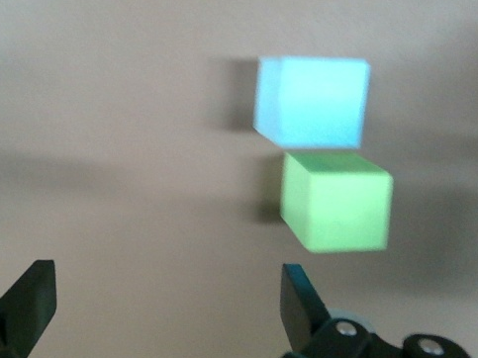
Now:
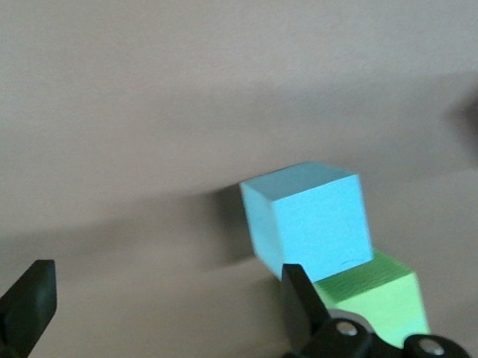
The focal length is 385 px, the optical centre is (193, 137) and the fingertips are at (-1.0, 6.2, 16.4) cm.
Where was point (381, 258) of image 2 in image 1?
[365, 154]
